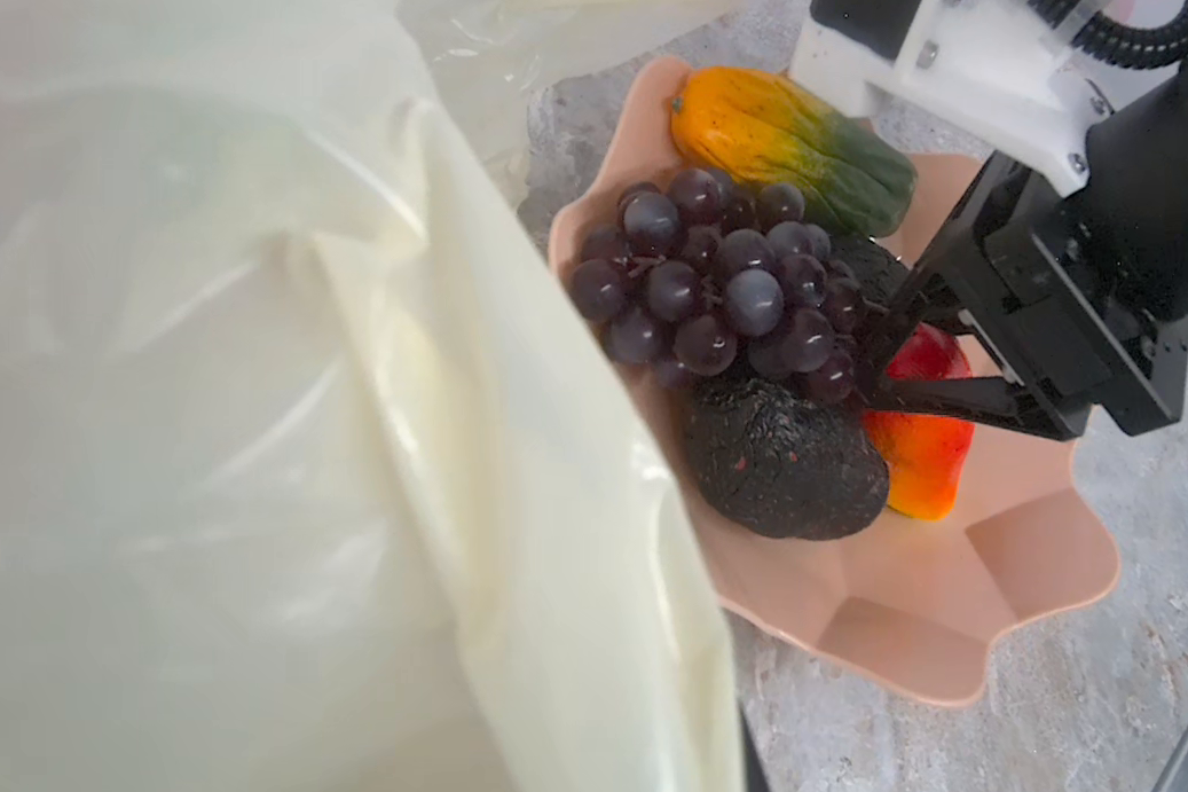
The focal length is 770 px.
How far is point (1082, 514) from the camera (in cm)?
30.9
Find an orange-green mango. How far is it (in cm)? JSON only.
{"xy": [785, 153], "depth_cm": 31.0}
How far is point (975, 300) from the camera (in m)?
0.22
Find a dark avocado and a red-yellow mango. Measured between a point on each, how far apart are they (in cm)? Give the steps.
Dark avocado: at (780, 457), depth ≈ 25.2 cm
Red-yellow mango: at (923, 438), depth ≈ 29.2 cm
Offset across the image ≈ 5.8 cm
Depth offset = 29.2 − 25.2 = 4.0 cm
Straight-line distance = √(offset across the image² + depth offset²) = √(5.8² + 4.0²) = 7.0 cm
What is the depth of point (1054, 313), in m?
0.20
